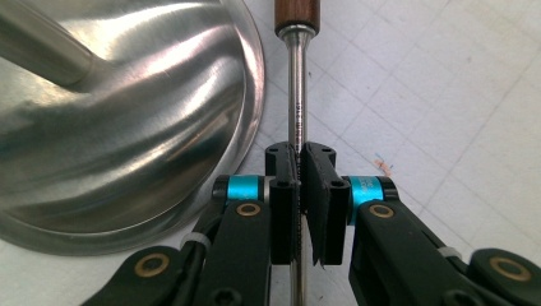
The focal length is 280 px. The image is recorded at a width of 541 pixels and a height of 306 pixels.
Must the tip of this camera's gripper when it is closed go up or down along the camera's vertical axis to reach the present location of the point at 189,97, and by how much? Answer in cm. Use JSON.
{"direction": "up", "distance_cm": 3.2}

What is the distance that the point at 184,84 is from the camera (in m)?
0.12

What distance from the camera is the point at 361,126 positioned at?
4.95 inches

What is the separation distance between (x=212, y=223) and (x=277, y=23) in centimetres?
6.9

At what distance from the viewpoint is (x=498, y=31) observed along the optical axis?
0.13 m

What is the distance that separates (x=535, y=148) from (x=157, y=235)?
173 millimetres

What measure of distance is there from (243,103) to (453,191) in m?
0.10

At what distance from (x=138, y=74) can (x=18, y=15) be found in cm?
4.6

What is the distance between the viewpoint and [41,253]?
116 mm

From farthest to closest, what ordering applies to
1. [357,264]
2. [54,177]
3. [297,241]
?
[54,177] > [297,241] > [357,264]

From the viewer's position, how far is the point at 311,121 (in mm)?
125

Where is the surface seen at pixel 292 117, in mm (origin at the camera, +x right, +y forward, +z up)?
(8, 99, 13)

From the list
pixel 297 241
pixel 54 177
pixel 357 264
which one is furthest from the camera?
pixel 54 177

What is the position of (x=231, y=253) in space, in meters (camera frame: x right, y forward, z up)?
(-0.008, 0.055, -0.020)

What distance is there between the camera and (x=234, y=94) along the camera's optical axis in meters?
0.12

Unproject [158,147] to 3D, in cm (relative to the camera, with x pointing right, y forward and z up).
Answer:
(-4.8, 11.9, 0.3)

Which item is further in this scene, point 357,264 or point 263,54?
point 263,54

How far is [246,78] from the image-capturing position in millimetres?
125

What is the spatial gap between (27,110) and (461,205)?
19.0 cm

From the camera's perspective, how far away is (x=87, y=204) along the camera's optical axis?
0.11 m

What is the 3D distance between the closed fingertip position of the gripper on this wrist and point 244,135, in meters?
0.03

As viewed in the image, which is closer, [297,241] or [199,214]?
[297,241]

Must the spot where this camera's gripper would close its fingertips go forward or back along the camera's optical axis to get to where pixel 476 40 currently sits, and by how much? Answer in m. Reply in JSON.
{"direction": "forward", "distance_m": 0.018}

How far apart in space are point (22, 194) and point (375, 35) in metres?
0.17

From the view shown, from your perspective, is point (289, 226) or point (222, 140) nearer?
point (289, 226)

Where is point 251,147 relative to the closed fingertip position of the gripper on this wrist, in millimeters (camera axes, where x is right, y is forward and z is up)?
(-18, 10, 10)

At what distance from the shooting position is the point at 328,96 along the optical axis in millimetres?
127
